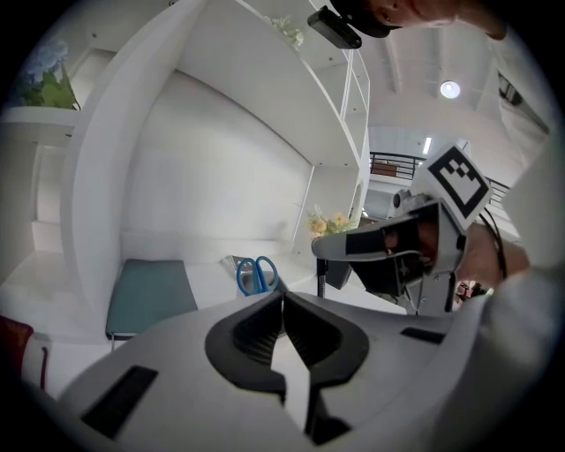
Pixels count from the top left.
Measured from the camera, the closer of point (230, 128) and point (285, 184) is point (230, 128).
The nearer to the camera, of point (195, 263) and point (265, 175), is point (195, 263).
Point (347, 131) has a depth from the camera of 14 inches.
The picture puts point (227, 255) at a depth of 17 inches.
